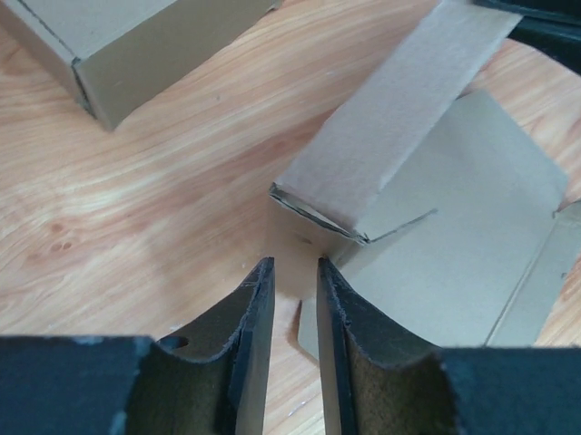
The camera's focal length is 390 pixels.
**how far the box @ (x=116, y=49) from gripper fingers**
About 5.3 in.

